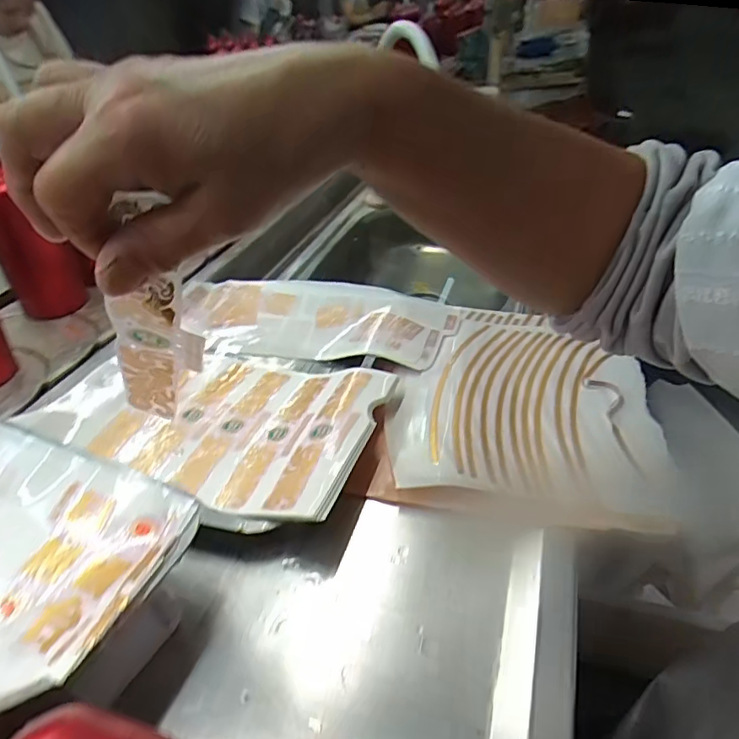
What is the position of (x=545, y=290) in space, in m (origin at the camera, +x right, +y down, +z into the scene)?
(0.104, -0.046, 0.314)

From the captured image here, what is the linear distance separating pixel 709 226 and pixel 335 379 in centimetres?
35.3

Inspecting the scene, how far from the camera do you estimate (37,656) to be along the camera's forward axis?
28.6 cm

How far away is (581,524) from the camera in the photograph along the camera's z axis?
0.398 metres

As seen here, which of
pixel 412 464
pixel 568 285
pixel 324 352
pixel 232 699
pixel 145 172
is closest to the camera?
pixel 145 172

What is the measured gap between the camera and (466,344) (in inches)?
22.63

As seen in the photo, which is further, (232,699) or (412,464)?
(232,699)

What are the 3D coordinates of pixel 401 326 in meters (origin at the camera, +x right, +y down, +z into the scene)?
(0.036, -0.049, 0.597)

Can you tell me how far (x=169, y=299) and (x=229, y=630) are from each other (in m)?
0.394

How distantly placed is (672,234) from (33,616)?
15.98 inches

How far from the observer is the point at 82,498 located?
0.368 metres

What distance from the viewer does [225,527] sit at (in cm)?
39.3

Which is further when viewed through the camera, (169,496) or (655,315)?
(169,496)

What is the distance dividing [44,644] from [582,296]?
36.4 centimetres

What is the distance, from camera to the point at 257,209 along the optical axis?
0.639 ft

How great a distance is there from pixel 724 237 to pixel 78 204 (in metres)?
0.263

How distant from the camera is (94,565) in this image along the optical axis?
334mm

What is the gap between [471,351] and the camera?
561 mm

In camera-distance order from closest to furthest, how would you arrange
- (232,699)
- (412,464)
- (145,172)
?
(145,172), (412,464), (232,699)

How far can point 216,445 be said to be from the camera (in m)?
0.477

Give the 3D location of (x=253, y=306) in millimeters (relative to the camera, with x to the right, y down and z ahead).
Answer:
(-146, -79, 667)

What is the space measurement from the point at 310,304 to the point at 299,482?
0.299 meters

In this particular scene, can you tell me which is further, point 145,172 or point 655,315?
point 655,315
